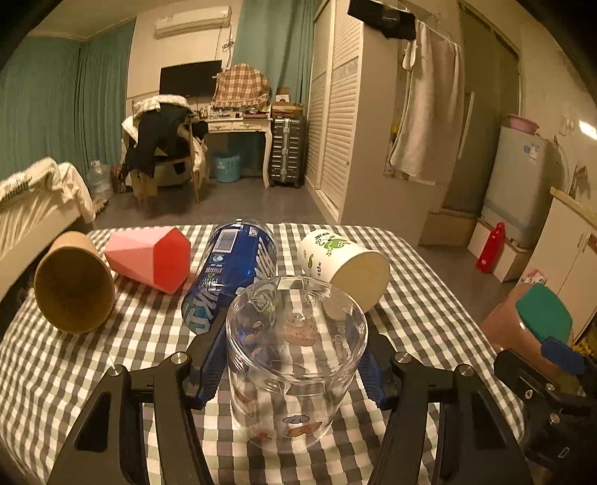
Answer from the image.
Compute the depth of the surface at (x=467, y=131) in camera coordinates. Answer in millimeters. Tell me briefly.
996 mm or so.
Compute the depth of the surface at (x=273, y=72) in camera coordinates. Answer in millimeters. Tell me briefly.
1904 mm or so.
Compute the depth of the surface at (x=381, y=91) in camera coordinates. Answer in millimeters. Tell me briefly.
872 mm or so.
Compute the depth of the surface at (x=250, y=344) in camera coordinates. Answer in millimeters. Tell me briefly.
80 mm or so.
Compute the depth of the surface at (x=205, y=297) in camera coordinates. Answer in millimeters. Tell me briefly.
139 mm or so.
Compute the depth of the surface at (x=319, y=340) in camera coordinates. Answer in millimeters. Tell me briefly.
86 mm or so.
